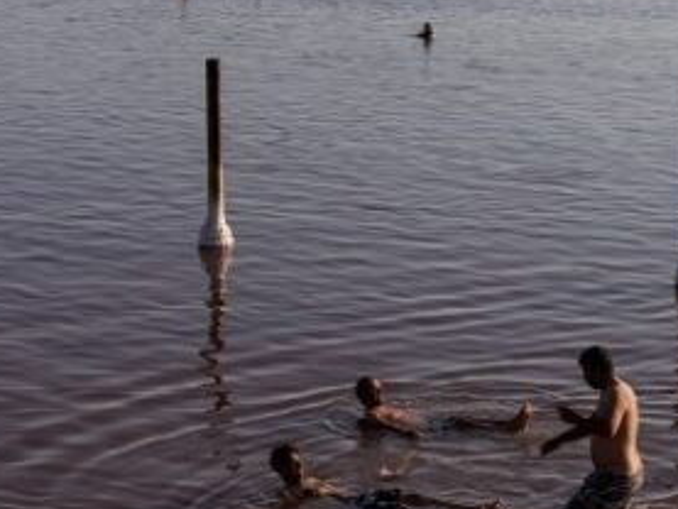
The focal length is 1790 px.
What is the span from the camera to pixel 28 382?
2345 cm

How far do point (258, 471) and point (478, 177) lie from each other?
17.4 m

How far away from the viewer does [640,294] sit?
1094 inches

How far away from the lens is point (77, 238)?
31.5 m

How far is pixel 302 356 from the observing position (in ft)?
81.7

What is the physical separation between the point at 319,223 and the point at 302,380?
912cm

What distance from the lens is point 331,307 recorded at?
89.2 ft

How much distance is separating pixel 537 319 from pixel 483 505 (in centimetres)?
801

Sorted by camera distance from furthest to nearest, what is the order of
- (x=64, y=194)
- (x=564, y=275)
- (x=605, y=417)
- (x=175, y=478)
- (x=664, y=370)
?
(x=64, y=194) > (x=564, y=275) > (x=664, y=370) > (x=175, y=478) > (x=605, y=417)

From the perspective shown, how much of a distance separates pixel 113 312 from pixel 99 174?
10.5 m

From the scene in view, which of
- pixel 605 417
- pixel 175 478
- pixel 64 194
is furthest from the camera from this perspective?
pixel 64 194

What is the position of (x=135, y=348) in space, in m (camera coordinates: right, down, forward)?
(-2.83, 1.31, 25.13)

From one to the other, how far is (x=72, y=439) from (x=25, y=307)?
598 centimetres

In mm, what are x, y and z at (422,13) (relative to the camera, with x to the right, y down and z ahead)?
(3195, -9248, 68282)

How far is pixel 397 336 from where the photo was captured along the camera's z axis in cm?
2565

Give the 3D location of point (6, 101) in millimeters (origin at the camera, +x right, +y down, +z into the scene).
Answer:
(-8510, -3921, 46050)

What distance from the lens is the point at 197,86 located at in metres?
48.7

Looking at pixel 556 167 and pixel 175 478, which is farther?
pixel 556 167

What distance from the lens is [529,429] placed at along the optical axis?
2144 centimetres

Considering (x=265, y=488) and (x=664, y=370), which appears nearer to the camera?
(x=265, y=488)

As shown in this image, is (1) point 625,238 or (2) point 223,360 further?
(1) point 625,238

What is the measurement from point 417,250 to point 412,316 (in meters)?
4.16

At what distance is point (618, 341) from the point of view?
83.3ft
